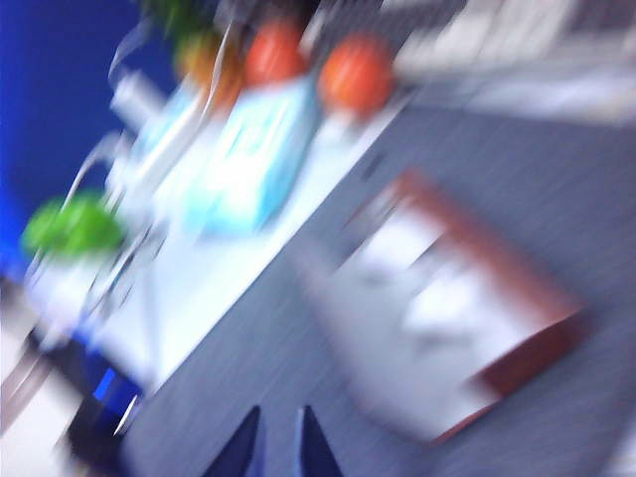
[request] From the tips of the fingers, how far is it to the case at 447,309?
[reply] About 177 millimetres from the case at 447,309.
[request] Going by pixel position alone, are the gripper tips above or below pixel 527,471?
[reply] The gripper tips appear above pixel 527,471 in the shot.
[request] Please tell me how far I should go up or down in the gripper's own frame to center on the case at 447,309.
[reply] It's 86 millimetres down.
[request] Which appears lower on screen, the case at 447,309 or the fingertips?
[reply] In the photo, the fingertips appear lower than the case at 447,309.
